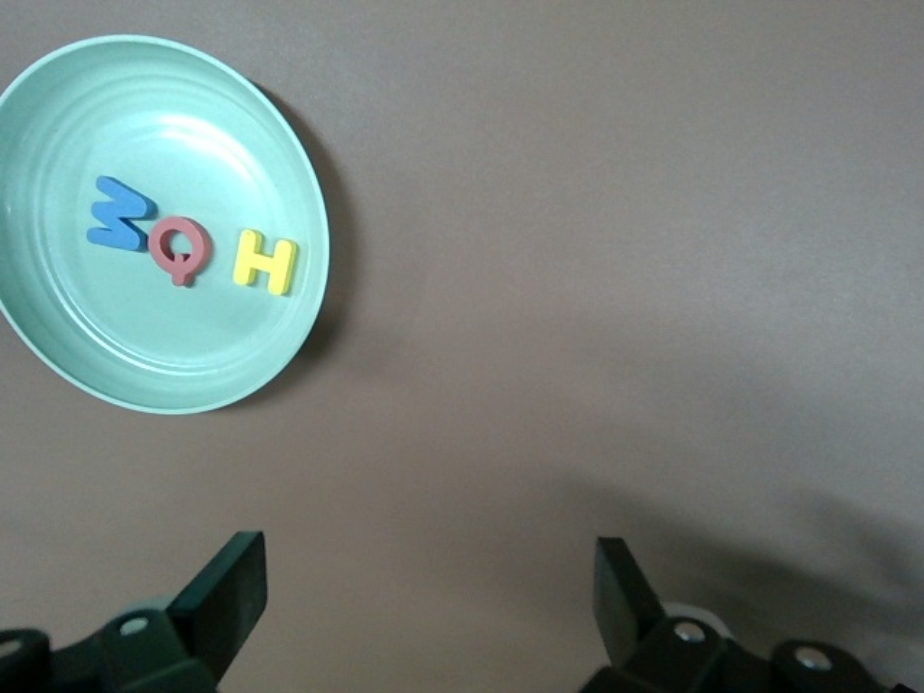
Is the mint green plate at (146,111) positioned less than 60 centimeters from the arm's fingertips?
yep
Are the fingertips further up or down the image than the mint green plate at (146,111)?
down
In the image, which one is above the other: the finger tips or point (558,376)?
point (558,376)
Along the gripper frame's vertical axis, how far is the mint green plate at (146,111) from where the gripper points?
18.2 centimeters up
